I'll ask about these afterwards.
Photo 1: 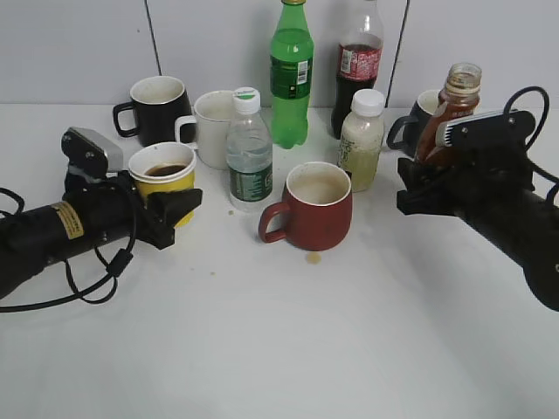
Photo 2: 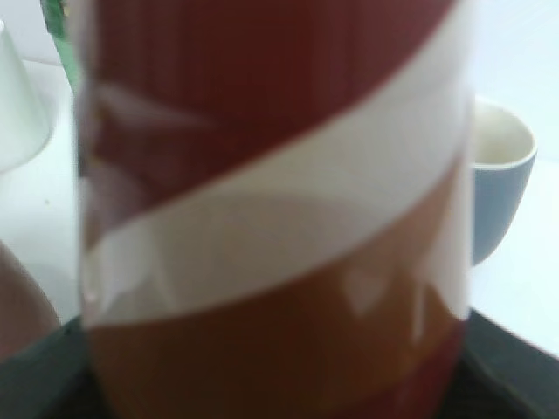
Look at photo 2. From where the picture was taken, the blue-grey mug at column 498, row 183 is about 8 inches away.
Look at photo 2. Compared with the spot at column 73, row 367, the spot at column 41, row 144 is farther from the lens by 10 inches.
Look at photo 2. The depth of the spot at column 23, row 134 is 12 inches.
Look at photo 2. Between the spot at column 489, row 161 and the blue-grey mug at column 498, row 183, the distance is 2 inches.
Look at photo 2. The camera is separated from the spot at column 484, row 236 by 9 inches.
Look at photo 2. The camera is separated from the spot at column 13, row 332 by 6 inches.
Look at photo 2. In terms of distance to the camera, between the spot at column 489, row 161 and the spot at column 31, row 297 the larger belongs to the spot at column 489, row 161.
